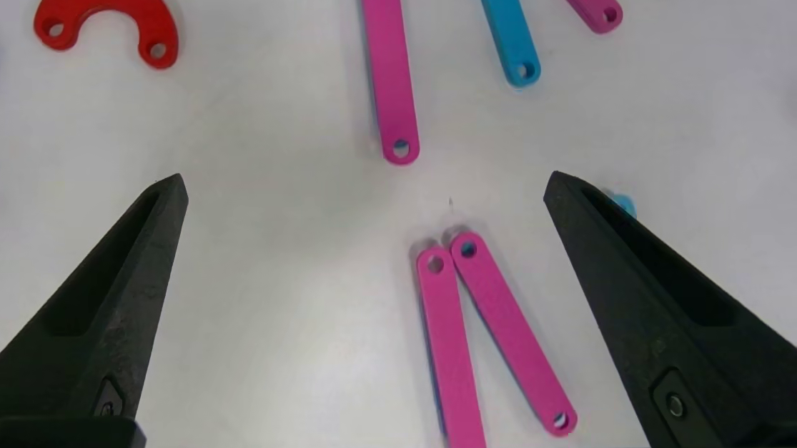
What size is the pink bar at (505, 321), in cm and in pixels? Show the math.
Real size ≈ 12.9 cm
Edges: (459, 235), (565, 434)
Size in the image = sqrt((565 - 459)^2 + (434 - 235)^2) = 225 px
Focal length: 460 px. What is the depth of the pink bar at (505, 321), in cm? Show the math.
Distance from the camera = focal length * real size / size in the image = 460 * 12.9 / 225 = 26.4 cm
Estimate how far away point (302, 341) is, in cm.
25.0
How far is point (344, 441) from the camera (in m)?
0.252
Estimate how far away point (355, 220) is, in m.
0.253
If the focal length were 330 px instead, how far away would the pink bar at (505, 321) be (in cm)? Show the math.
Distance from the camera = focal length * real size / size in the image = 330 * 12.9 / 225 = 18.9 cm
